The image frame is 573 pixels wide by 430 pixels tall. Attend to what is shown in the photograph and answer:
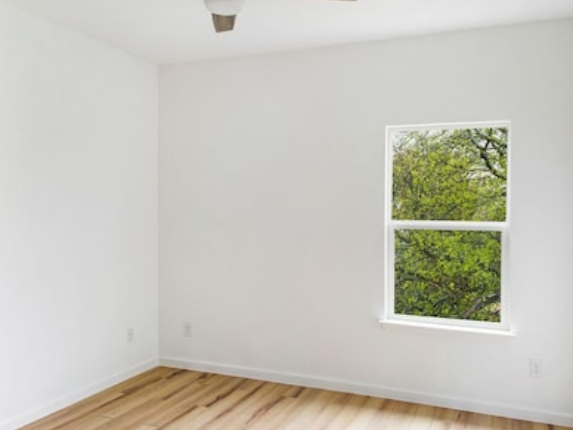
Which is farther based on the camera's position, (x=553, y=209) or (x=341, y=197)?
(x=341, y=197)

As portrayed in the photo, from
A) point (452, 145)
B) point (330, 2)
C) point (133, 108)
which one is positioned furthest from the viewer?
point (133, 108)

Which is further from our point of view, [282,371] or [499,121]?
[282,371]

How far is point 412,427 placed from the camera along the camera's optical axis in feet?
9.88

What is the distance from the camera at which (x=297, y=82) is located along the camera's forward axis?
12.3 feet

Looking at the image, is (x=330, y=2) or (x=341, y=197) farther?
(x=341, y=197)

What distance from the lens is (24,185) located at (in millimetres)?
3151

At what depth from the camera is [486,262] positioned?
129 inches

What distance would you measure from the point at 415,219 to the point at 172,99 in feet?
7.55

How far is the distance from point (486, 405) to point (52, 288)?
303 centimetres

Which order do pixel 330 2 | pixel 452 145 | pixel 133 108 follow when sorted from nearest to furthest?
pixel 330 2 < pixel 452 145 < pixel 133 108

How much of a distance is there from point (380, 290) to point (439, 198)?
2.60ft

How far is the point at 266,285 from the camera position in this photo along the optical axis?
12.8 ft

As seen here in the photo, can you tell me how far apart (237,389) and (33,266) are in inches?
65.8

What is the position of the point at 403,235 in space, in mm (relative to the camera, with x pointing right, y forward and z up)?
(871, 3496, -151)

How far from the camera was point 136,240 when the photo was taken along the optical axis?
4.06m

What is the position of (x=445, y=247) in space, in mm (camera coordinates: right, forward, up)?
(1143, 3379, -232)

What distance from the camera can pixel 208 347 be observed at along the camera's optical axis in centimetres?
412

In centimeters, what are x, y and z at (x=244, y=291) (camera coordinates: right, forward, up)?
(-33, 397, -62)

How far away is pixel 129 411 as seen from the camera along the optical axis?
3.36 metres

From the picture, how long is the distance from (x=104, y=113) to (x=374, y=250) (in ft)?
7.45

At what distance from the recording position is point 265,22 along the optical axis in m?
3.20

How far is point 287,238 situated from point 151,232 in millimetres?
1228
